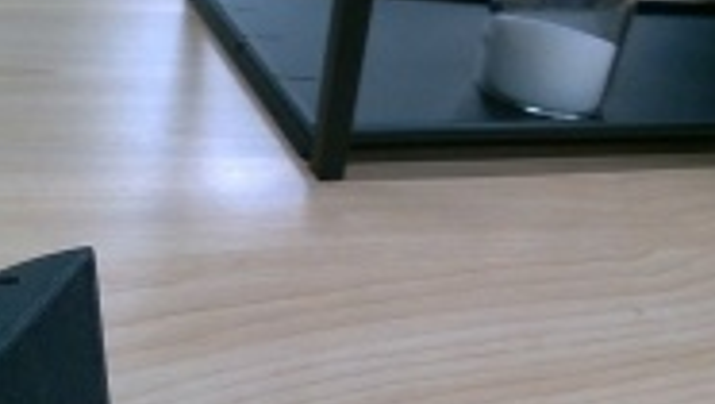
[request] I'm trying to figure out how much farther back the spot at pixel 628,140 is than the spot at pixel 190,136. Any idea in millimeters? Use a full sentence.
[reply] Behind the spot at pixel 190,136, at a greater camera distance, sits the spot at pixel 628,140, by 56 mm.
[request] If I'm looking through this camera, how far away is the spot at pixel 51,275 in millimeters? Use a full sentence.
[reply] In camera coordinates, the spot at pixel 51,275 has a depth of 87 mm.
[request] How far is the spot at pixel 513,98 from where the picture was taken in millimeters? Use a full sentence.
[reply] Relative to the camera, the spot at pixel 513,98 sits at a depth of 349 mm.
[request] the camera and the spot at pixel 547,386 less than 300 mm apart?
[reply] yes
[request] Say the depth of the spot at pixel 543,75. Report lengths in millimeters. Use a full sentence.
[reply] The camera is separated from the spot at pixel 543,75 by 341 mm.
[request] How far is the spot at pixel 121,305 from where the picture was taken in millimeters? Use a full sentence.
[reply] The spot at pixel 121,305 is at a depth of 211 mm.
